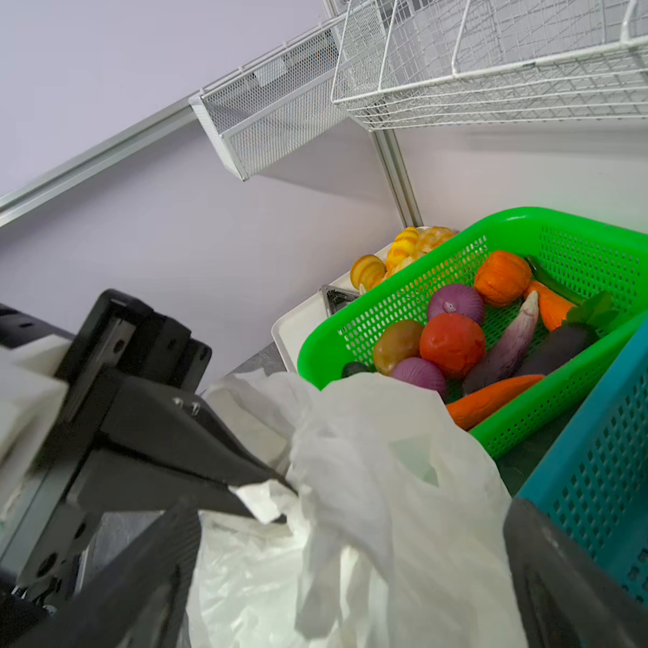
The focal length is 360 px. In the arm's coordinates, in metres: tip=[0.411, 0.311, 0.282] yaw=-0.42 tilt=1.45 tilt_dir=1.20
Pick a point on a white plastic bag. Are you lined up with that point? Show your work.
White plastic bag: at (383, 565)
Where the gripper would land if lowered vertically: (372, 553)
Error right in the picture ~ 0.002 m
Error up in the picture ~ -0.002 m
Picture right, in the arm's axes = (cos(yaw), sin(yaw)) = (cos(-0.42), sin(-0.42)) = (0.913, -0.408)
Picture up, in the arm's axes = (-sin(yaw), cos(yaw)) = (0.408, 0.913)
Move = error right * picture right + error up * picture up = 0.002 * (0.913, -0.408) + (-0.002) * (0.408, 0.913) = (0.001, -0.003) m
Target = tip + move = (0.411, 0.311) + (0.001, -0.003) = (0.412, 0.308) m
Length of the move = sqrt(0.001**2 + (-0.003)**2) = 0.003 m
Lined up (within 0.02 m)? 0.003 < 0.02, so yes
